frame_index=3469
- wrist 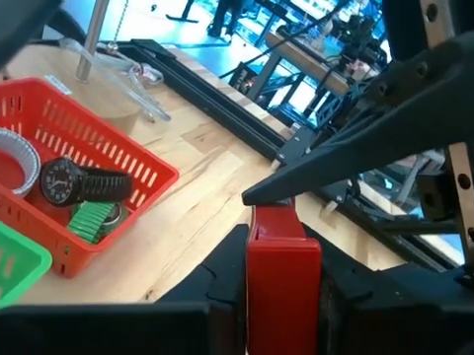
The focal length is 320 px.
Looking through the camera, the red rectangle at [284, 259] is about seventy millimetres away.
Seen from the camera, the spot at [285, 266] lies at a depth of seventy millimetres.
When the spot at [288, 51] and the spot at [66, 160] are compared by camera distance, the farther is the spot at [288, 51].
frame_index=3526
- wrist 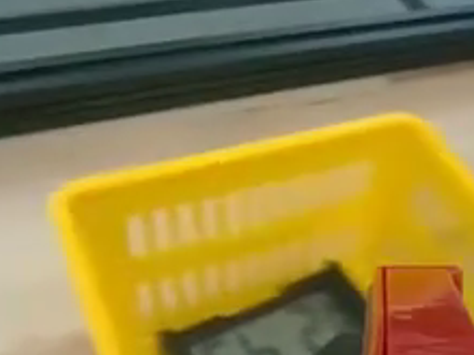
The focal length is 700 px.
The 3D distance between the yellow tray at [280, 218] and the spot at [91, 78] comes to one hundred seven millimetres.
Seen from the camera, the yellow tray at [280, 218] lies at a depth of two hundred sixteen millimetres.
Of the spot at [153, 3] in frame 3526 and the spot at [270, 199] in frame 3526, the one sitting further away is the spot at [153, 3] in frame 3526.
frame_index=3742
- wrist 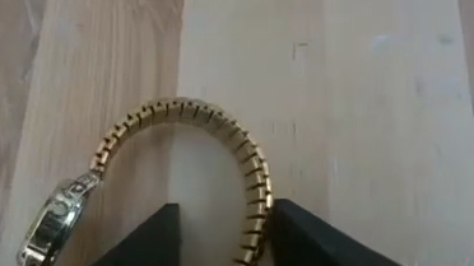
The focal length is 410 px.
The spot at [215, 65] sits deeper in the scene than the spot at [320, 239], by thirty-eight millimetres.
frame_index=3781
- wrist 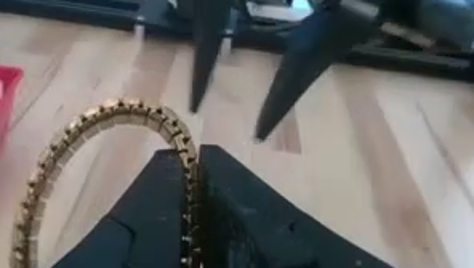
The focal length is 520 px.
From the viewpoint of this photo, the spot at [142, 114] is one hundred eight millimetres away.
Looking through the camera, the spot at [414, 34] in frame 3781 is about two hundred seventy-two millimetres away.
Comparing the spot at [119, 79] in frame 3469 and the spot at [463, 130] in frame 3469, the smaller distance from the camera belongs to the spot at [463, 130] in frame 3469.
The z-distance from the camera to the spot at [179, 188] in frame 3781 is eighty-seven millimetres.
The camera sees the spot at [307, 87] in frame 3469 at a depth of two thousand nine hundred ninety-six millimetres.
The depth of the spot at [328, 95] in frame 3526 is three hundred fourteen millimetres.
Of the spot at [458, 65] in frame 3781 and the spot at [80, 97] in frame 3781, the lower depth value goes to the spot at [80, 97] in frame 3781.
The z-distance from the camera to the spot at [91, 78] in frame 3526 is two hundred eighty-two millimetres.
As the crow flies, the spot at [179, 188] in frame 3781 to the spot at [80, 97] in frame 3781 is four hundred twenty-one millimetres.
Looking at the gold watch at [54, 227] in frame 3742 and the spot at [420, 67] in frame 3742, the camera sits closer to the gold watch at [54, 227] in frame 3742.
